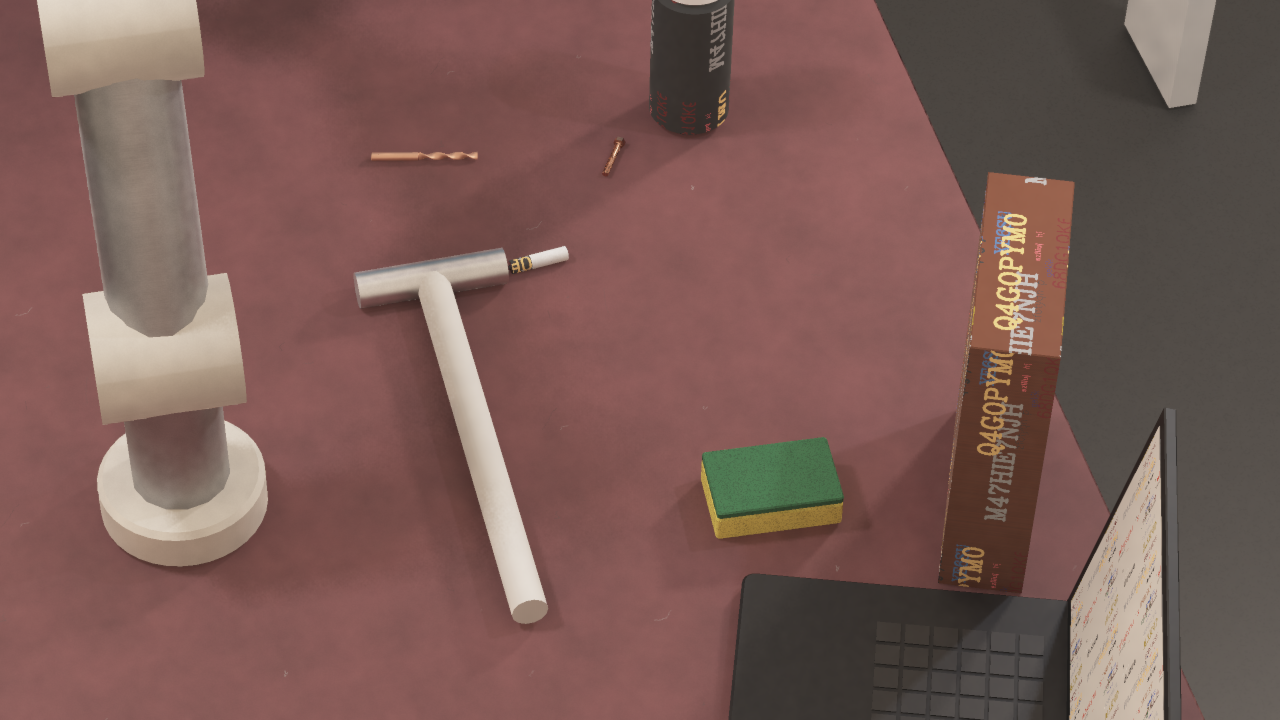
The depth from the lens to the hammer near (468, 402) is 2.30 m.
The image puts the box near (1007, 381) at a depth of 2.07 m.
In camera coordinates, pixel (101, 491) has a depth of 2.22 m.
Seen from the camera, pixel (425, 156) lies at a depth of 2.49 m.
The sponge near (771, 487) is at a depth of 2.24 m.
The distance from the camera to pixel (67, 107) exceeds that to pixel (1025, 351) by 0.48 m.
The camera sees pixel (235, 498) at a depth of 2.22 m.
